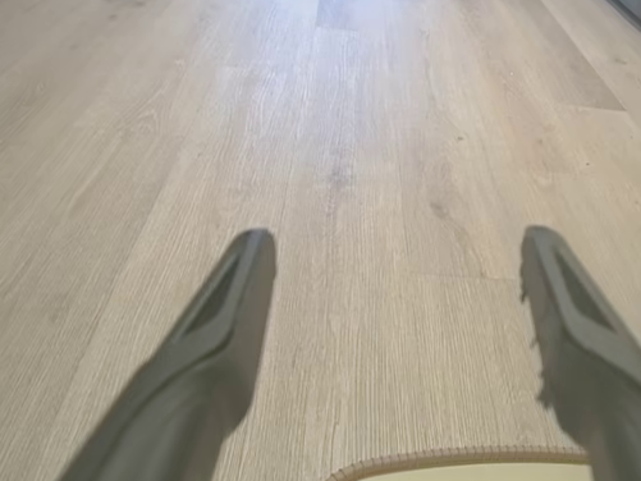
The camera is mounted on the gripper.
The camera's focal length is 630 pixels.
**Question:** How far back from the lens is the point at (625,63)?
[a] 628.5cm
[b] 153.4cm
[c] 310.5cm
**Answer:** b

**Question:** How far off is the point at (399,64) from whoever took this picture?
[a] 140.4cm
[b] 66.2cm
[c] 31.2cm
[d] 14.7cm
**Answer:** a

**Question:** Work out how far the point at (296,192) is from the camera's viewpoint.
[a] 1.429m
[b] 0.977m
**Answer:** b

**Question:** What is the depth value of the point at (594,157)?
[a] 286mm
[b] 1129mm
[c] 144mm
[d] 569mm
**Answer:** b

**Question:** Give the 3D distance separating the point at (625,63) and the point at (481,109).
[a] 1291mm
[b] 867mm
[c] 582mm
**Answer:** c

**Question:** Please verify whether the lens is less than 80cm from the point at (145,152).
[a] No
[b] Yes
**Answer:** a

